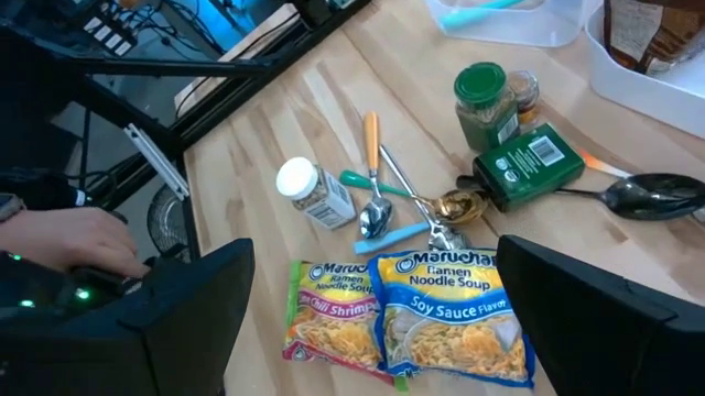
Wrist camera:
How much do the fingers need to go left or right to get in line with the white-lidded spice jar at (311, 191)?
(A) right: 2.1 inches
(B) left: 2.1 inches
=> B
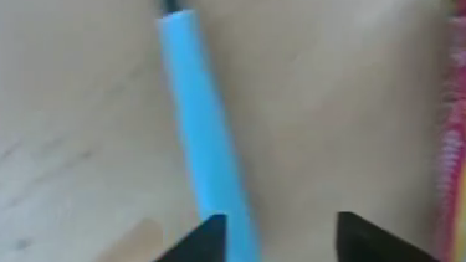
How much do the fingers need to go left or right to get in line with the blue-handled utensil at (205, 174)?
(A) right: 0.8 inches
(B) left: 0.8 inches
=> B
